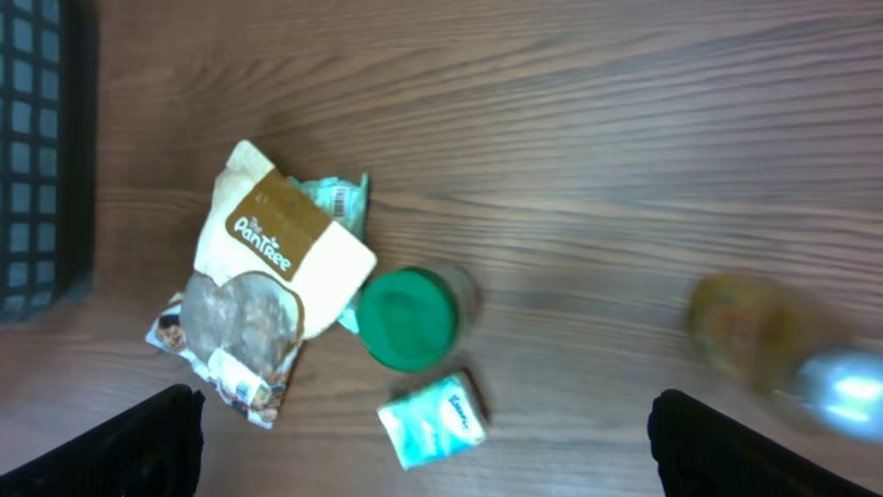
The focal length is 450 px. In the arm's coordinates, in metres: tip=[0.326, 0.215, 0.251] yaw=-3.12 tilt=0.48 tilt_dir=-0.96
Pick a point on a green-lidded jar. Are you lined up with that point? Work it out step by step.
Green-lidded jar: at (418, 304)
Going straight down, the gripper lands at: (532, 281)
Offset right in the picture ≈ -0.064 m
Offset up in the picture ≈ -0.009 m
Picture right, in the arm's axes = (cos(yaw), sin(yaw)) = (cos(-3.12), sin(-3.12)) = (-1.000, -0.022)
Picture up, in the arm's axes = (-sin(yaw), cos(yaw)) = (0.022, -1.000)
Move = offset right * picture right + offset up * picture up = -0.064 * (-1.000, -0.022) + (-0.009) * (0.022, -1.000) = (0.064, 0.010) m
Target = tip + move = (0.326, 0.215) + (0.064, 0.010) = (0.390, 0.225) m
Length of the move = sqrt(0.064^2 + 0.010^2) = 0.065 m
Lined up (within 0.02 m)? 0.065 >= 0.02, so no
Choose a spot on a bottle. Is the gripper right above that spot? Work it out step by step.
Bottle: at (770, 337)
Going straight down, the gripper lands at: (532, 281)
Offset right in the picture ≈ 0.114 m
Offset up in the picture ≈ -0.008 m
Picture right, in the arm's axes = (cos(yaw), sin(yaw)) = (cos(-3.12), sin(-3.12)) = (-1.000, -0.022)
Picture up, in the arm's axes = (-sin(yaw), cos(yaw)) = (0.022, -1.000)
Move = offset right * picture right + offset up * picture up = 0.114 * (-1.000, -0.022) + (-0.008) * (0.022, -1.000) = (-0.114, 0.005) m
Target = tip + move = (0.326, 0.215) + (-0.114, 0.005) = (0.212, 0.220) m
Length of the move = sqrt((-0.114)^2 + 0.005^2) = 0.114 m
Lined up (within 0.02 m)? 0.114 >= 0.02, so no
